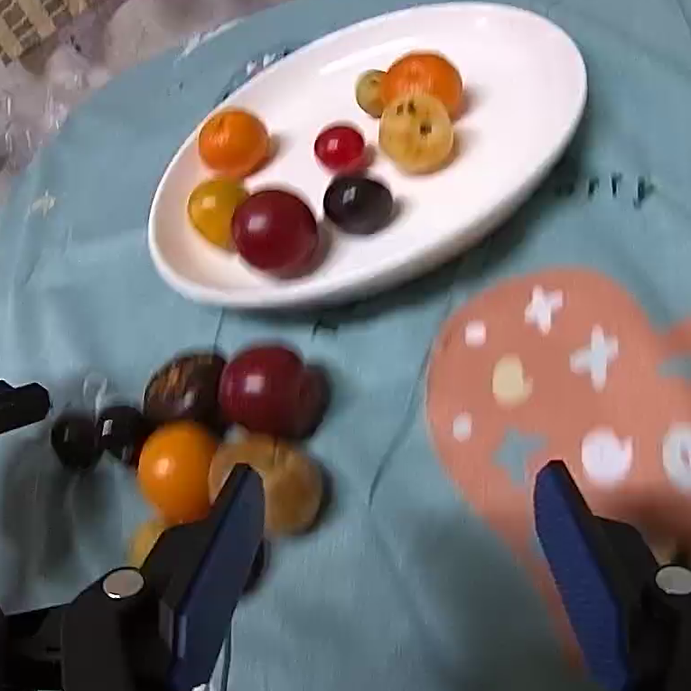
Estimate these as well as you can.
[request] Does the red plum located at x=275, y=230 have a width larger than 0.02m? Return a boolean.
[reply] true
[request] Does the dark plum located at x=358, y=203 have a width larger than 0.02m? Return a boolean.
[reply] true
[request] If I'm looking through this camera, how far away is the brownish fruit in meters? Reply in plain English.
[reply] I'd estimate 0.179m.
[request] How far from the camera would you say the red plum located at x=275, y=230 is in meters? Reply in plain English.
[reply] Maybe 0.237m.
